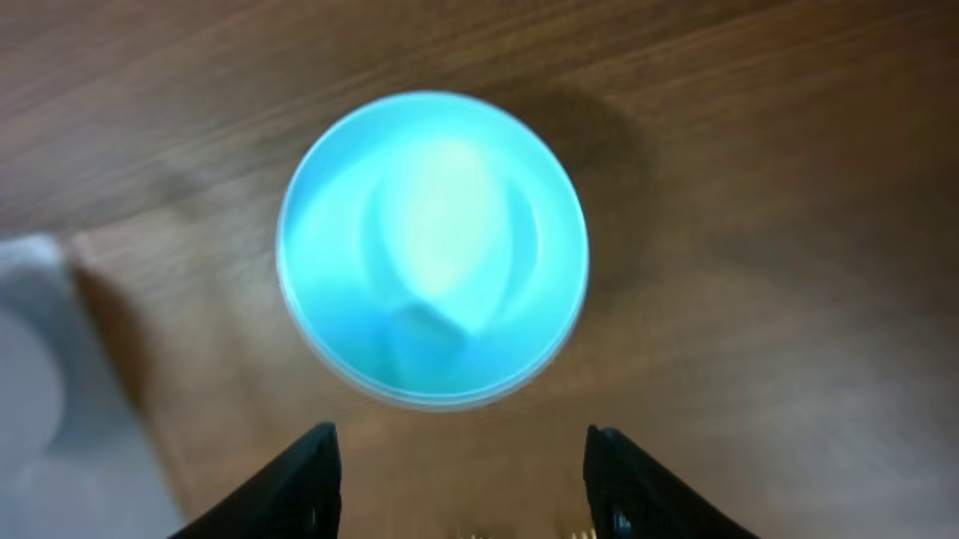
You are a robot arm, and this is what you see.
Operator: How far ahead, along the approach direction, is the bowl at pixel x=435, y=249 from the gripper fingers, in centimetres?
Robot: 14.6cm
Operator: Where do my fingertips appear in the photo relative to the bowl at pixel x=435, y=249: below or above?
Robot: below
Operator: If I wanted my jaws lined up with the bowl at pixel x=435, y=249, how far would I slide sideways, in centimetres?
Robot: 2.0cm left
